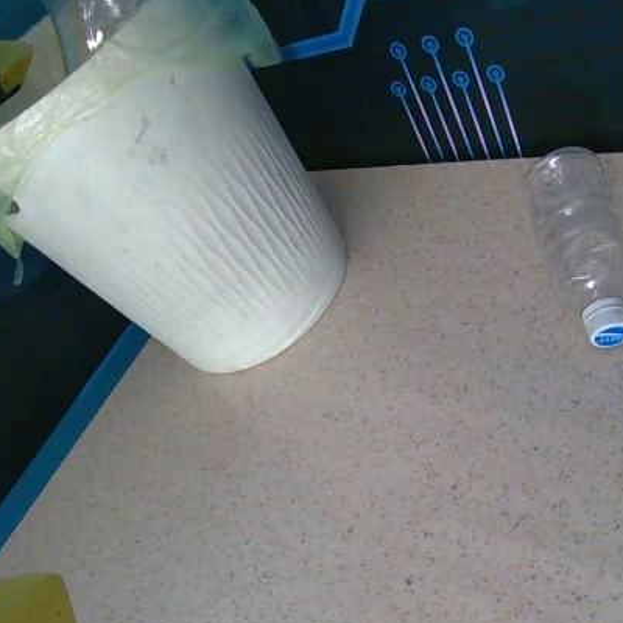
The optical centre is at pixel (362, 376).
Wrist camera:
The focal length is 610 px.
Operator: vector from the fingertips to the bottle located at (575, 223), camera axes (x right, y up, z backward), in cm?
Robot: [15.4, 14.6, -35.0]
